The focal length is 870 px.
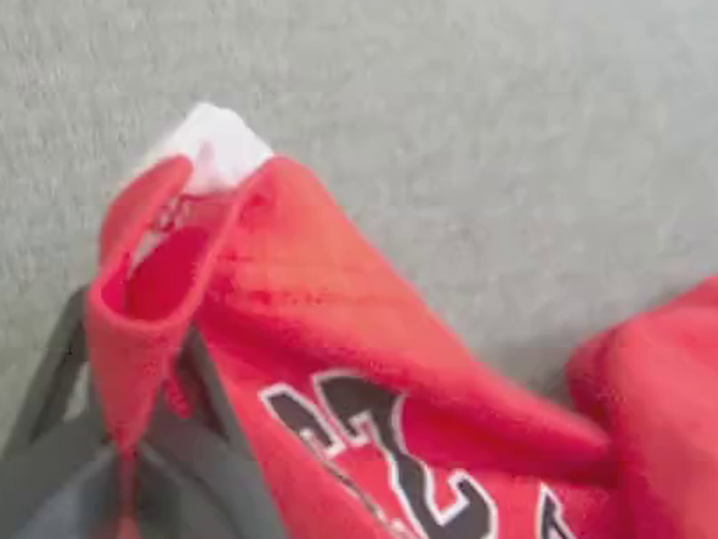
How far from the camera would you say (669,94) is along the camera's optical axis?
0.955 feet

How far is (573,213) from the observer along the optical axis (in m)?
0.245

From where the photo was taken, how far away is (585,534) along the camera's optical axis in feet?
0.613

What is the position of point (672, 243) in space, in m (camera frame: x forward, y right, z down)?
(0.262, 0.080, -0.007)

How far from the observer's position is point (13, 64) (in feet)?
0.562

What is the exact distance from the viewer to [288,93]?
209 mm

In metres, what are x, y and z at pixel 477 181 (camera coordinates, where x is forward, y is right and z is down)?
(0.231, 0.028, -0.022)

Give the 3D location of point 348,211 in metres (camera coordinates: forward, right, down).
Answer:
(0.204, -0.003, -0.013)

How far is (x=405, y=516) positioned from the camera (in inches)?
6.10

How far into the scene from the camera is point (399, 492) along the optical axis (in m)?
0.156

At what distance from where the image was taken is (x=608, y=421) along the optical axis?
0.205m

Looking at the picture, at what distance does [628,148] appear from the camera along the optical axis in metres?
0.268
